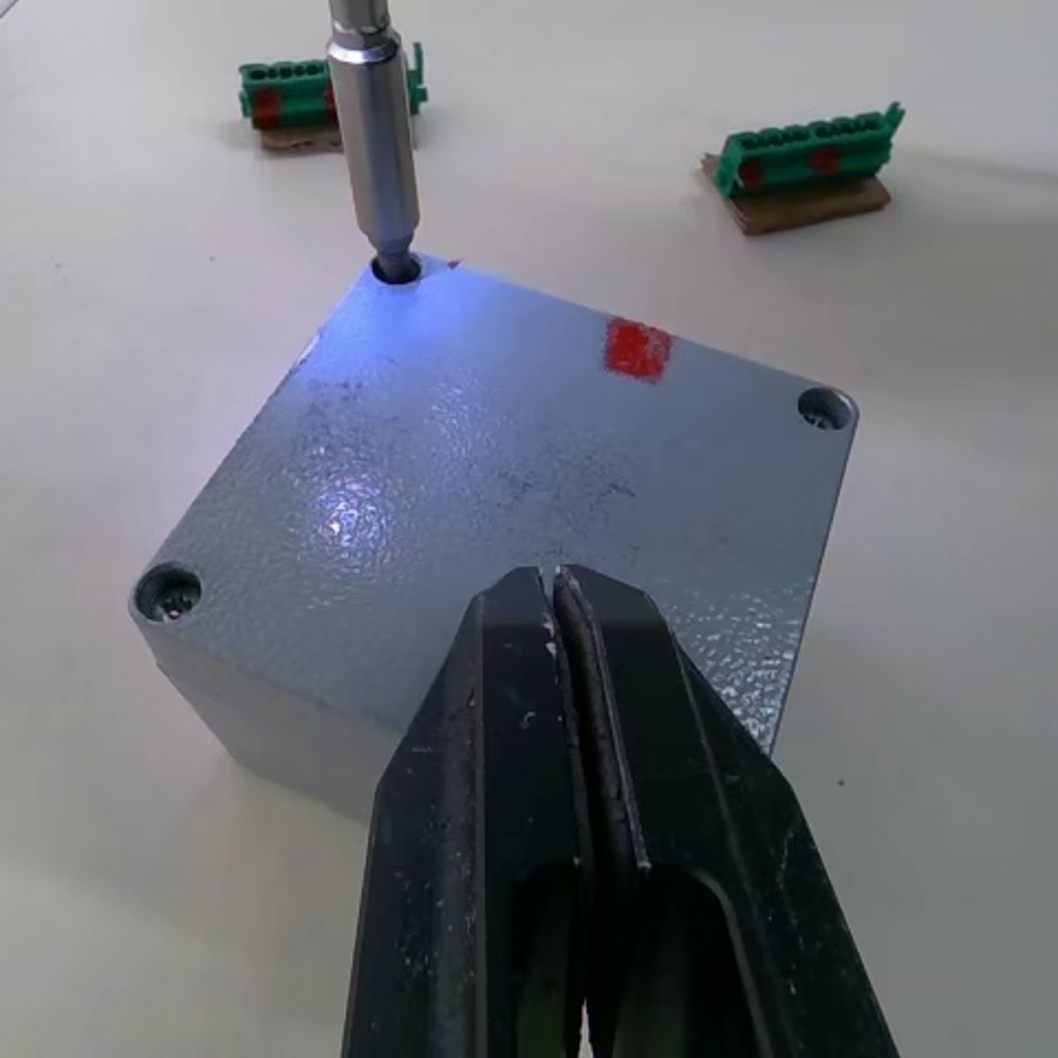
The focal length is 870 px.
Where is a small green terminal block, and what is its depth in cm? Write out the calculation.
Location: (845, 148)
Edges: (715, 171), (890, 139)
Size in pixels = √((890 - 715)² + (171 - 139)²) = 178 px
Physical size ≈ 4.6 cm
Depth = focal length · physical size / size in pixels = 870 · 4.6 / 178 = 22.5 cm
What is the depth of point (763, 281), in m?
0.228
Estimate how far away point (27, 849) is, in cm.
14.9
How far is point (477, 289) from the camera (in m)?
0.134
